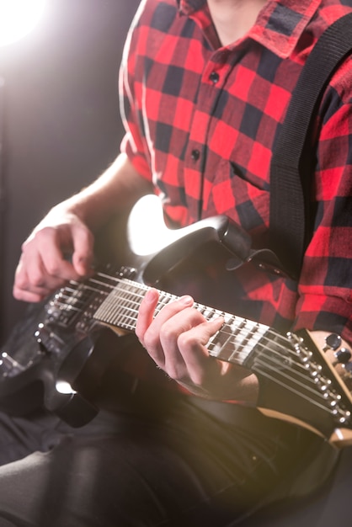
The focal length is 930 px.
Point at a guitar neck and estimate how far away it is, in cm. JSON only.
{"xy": [217, 346], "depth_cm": 157.8}
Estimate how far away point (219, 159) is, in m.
1.855
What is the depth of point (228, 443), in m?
1.794
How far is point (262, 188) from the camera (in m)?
1.786
